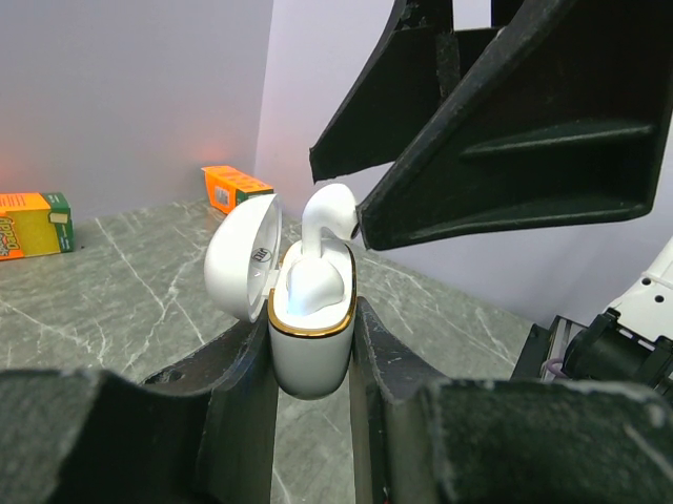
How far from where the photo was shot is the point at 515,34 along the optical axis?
10.0 centimetres

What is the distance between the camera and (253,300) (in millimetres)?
115

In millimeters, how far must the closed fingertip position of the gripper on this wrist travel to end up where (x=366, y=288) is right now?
533

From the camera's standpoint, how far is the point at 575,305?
681mm

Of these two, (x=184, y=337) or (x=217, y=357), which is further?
(x=184, y=337)

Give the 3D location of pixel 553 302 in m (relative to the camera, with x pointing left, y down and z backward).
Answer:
(-0.373, 0.083, -0.698)

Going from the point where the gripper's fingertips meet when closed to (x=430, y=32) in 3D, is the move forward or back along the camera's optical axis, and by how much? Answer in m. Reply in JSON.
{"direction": "forward", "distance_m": 0.028}

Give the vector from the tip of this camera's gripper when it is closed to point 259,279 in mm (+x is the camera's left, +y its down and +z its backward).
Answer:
(16, -10, 28)

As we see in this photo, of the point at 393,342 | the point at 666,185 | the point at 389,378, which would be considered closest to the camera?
the point at 389,378

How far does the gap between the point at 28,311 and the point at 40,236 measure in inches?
5.69

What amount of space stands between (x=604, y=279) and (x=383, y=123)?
61.9 cm

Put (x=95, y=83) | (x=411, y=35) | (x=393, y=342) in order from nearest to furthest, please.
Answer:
(x=393, y=342)
(x=411, y=35)
(x=95, y=83)

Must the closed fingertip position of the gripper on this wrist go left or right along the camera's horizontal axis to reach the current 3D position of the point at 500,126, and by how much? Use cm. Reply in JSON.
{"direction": "right", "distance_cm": 5.0}

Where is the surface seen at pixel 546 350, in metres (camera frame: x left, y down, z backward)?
(-0.317, 0.144, -0.614)

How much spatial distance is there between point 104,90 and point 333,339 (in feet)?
2.35

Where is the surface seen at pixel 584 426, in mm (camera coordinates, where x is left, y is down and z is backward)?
(-19, 13, -32)

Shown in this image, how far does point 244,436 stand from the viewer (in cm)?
7.9

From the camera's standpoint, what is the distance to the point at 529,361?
57.7 centimetres

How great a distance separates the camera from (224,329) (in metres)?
0.52

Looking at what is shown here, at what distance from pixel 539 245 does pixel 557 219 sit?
0.63 meters

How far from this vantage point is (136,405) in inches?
1.65

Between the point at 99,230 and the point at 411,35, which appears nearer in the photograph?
the point at 411,35

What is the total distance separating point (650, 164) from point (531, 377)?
0.51 m

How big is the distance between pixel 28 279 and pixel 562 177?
0.63 meters

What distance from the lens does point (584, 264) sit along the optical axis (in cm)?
65.5

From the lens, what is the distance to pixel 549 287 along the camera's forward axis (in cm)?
69.5

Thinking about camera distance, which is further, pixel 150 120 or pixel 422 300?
pixel 150 120
